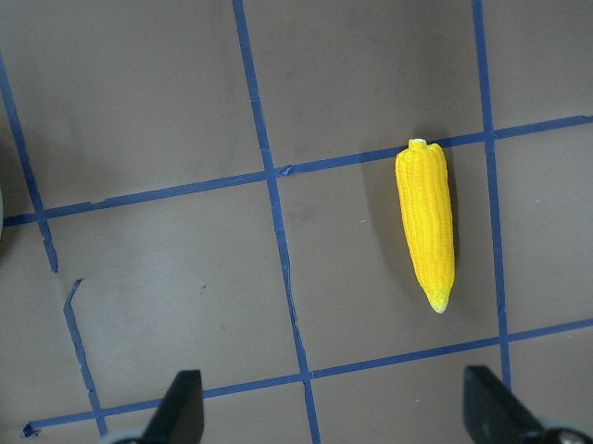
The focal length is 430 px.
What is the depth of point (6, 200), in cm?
45.0
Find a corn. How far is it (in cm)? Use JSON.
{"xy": [421, 166], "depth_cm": 42.1}
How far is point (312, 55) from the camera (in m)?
0.437
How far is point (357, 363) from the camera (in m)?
0.512
